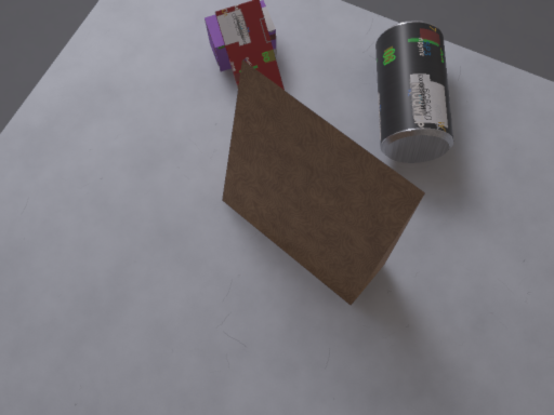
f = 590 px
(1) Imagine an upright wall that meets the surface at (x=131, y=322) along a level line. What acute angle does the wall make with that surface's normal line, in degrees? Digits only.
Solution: 0
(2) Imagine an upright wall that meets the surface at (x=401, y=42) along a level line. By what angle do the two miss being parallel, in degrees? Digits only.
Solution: 65
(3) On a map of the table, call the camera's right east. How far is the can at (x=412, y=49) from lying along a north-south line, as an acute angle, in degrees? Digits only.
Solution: 5
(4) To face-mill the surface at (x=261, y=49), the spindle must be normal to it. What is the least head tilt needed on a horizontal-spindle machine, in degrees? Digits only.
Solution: 52
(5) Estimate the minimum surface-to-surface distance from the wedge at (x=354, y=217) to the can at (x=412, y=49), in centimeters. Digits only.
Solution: 7.8
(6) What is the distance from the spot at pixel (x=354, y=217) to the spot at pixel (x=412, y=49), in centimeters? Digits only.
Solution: 19.6
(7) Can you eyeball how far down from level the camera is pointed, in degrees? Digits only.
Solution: 69
